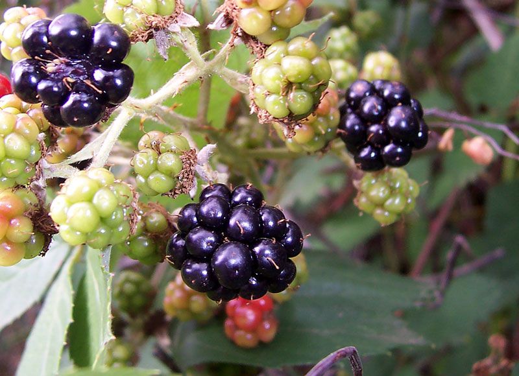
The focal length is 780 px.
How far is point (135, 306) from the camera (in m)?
0.191
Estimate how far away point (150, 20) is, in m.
0.134
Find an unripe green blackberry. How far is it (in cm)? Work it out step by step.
Pixel: (93, 209)
Edge pixels: (50, 214), (131, 205)
Apparent size = sqrt((131 - 50)^2 + (214 - 205)^2) = 81 px
Physical size: about 1.3 cm
Distance = focal length * physical size / apparent size = 780 * 1.3 / 81 = 12.5 cm
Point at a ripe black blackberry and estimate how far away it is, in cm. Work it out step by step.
Pixel: (235, 245)
Edge pixels: (174, 235), (296, 255)
Apparent size = sqrt((296 - 174)^2 + (255 - 235)^2) = 124 px
Physical size: about 2.1 cm
Distance = focal length * physical size / apparent size = 780 * 2.1 / 124 = 13.2 cm
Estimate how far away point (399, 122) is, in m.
0.151
